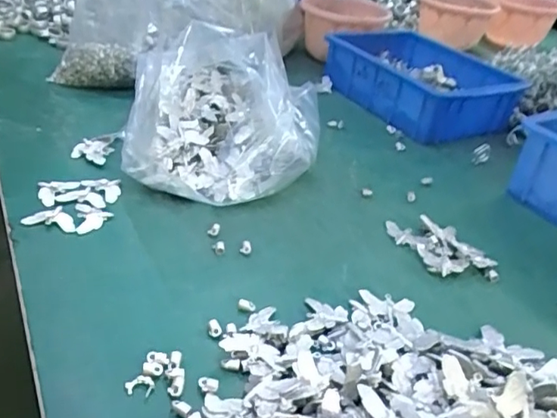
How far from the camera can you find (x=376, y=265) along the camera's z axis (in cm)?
46.5

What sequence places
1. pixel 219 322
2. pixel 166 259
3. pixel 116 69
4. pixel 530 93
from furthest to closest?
1. pixel 530 93
2. pixel 116 69
3. pixel 166 259
4. pixel 219 322

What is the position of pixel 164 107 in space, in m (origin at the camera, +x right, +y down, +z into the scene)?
(-0.118, -0.106, 0.553)

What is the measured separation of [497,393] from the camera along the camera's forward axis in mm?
330

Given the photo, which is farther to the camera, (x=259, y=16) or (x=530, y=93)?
(x=259, y=16)

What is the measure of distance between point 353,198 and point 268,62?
0.534 ft

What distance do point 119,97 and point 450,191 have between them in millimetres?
417

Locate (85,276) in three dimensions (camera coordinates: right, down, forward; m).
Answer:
(-0.144, 0.051, 0.397)

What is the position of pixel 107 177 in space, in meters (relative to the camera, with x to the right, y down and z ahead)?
(-0.163, -0.030, 0.508)

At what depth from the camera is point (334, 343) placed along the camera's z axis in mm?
377

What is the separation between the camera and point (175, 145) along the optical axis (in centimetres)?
51.7

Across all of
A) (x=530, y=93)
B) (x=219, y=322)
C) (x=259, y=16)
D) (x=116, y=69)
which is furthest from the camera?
(x=259, y=16)

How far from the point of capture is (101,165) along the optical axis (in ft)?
1.72

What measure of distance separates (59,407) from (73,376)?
2.2 cm

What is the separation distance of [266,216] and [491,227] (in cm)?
22.6

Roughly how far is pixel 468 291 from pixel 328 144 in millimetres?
275

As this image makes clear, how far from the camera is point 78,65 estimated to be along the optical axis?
649 mm

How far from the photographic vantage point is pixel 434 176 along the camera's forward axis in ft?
2.08

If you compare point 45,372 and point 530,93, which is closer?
point 45,372

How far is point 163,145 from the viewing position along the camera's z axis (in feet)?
1.69

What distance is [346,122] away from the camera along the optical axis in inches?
28.70

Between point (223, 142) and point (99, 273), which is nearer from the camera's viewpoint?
point (99, 273)

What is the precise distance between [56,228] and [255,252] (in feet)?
0.55
